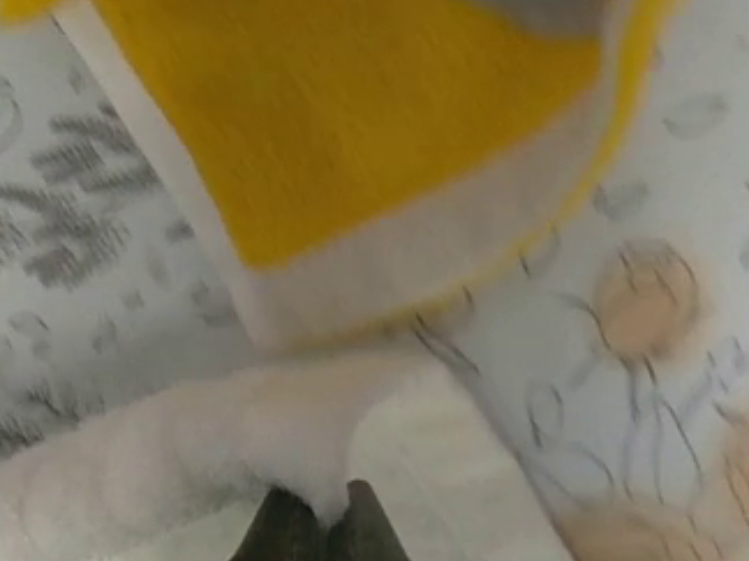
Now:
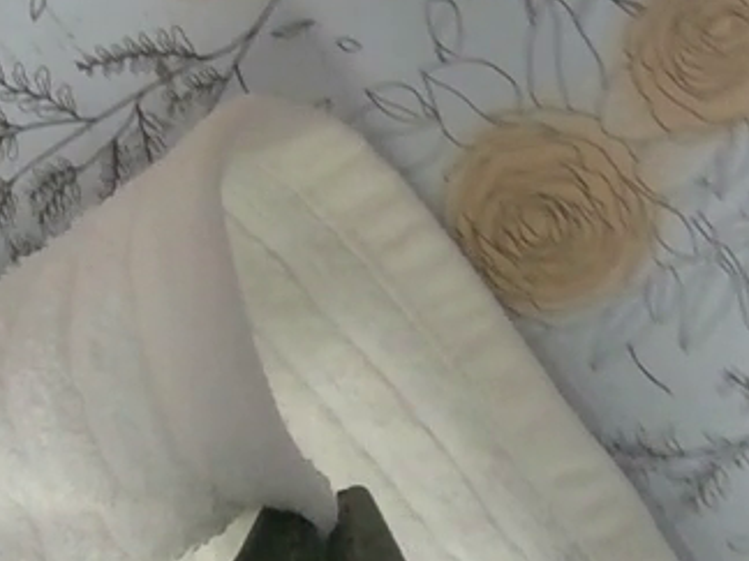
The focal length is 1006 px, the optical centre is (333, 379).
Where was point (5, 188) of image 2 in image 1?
hidden
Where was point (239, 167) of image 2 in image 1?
hidden
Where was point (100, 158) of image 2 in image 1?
hidden
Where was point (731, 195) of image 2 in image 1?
out of view
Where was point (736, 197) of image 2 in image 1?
out of view
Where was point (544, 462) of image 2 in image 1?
out of view
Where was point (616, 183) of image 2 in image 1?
out of view
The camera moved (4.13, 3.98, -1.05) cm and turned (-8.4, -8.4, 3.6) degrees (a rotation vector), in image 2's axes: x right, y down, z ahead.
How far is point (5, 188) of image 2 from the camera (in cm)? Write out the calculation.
Same point in image 1: hidden, so can't triangulate
Depth by eye ~ 21.4 cm
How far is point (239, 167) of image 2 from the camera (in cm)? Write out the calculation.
Same point in image 1: hidden, so can't triangulate
Depth by eye ~ 18.4 cm
